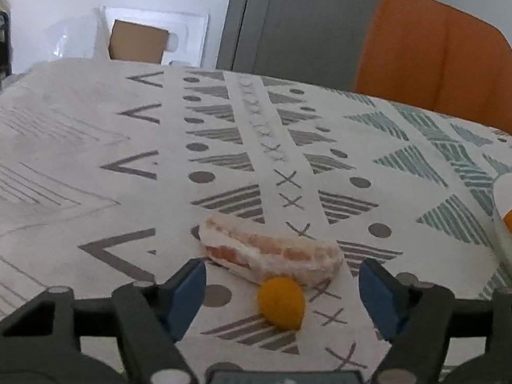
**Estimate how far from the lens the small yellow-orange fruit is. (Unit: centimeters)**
approx. 18.3 centimeters

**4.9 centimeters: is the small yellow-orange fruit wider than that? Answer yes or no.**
no

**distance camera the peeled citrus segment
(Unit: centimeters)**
approx. 20.6 centimeters

